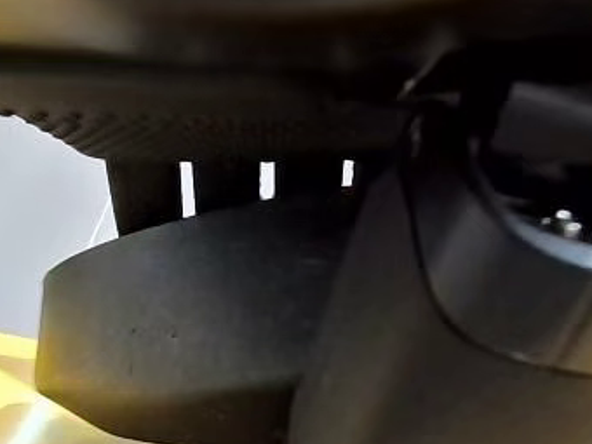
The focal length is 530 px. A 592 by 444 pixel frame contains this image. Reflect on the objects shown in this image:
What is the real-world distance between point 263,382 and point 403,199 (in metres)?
0.04

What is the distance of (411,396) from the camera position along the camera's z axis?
0.202ft

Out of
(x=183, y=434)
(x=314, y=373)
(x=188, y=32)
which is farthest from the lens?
(x=183, y=434)

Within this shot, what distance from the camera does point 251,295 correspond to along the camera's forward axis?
0.09 meters

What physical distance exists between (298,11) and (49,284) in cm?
8.8

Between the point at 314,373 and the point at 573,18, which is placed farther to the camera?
the point at 314,373

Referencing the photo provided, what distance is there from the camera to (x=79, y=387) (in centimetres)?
10.7

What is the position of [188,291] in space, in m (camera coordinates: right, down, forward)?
(-0.020, 0.013, 0.097)

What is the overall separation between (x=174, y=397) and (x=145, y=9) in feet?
0.23

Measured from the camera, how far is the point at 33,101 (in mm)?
62

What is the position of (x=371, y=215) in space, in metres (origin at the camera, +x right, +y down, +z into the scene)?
(0.009, -0.001, 0.066)

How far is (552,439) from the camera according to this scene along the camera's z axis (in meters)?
0.06

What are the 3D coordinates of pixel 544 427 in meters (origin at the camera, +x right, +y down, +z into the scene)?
(0.028, 0.023, 0.060)

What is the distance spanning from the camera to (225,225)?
0.319ft

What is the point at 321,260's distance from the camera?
0.277 feet

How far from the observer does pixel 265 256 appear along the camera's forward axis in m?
0.09

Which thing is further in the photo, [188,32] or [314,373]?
[314,373]

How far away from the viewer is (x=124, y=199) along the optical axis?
4.56 inches

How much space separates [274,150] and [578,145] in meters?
0.04

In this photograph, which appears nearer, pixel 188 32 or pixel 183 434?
pixel 188 32

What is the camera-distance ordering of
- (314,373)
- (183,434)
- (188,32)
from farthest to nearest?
(183,434), (314,373), (188,32)

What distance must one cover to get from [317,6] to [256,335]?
0.05 m
